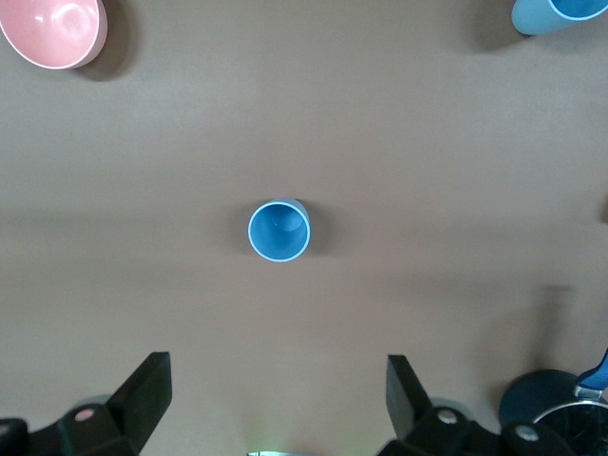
Input: Camera-to-point at (570, 304) range? Tell me briefly.
Output: I'd say 0.573 metres.
Input: Calculate the distance from the point at (499, 136) to the point at (505, 198). Tell me briefly.
Output: Close to 0.091 metres.
Input: How far away from the viewer does the point at (492, 18) sit? Tell me briefly.
Output: Maybe 0.483 metres.
Input: Which one's further back, the point at (505, 198) or the point at (424, 436)? Tell me briefly.
Output: The more distant is the point at (505, 198).
Input: Please compare the point at (499, 136) and the point at (341, 433) and say which is nearer to the camera. Tell me briefly.
Output: The point at (499, 136) is nearer.
